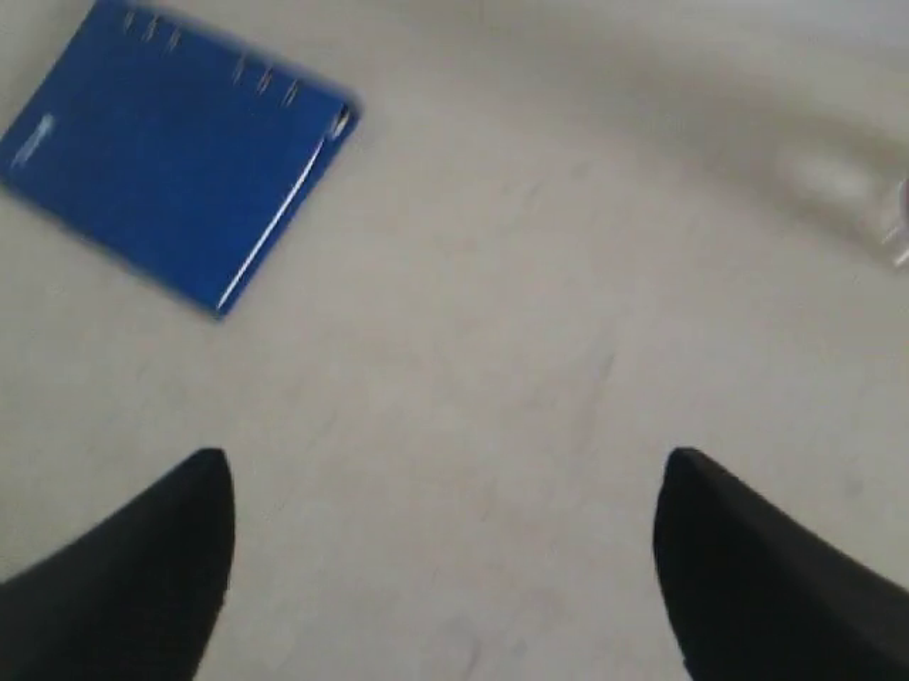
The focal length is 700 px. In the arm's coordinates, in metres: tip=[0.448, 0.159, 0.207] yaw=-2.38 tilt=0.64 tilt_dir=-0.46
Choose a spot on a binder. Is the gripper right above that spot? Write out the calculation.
Binder: pixel (168, 141)
Going straight down, the gripper lands at: (557, 491)
Gap right in the picture: about -0.223 m
Gap up in the picture: about 0.198 m
Picture right, in the arm's axes = (cos(yaw), sin(yaw)) = (cos(-2.38), sin(-2.38)) = (-0.724, -0.690)
Picture up, in the arm's axes = (-sin(yaw), cos(yaw)) = (0.690, -0.724)
Move = gap right * picture right + gap up * picture up = -0.223 * (-0.724, -0.690) + 0.198 * (0.690, -0.724) = (0.298, 0.011) m
Goal = tip + move = (0.448, 0.159) + (0.298, 0.011) = (0.746, 0.170) m
Length of the move = sqrt(0.298^2 + 0.011^2) = 0.298 m
Lined up (within 0.02 m)? 0.298 >= 0.02, so no
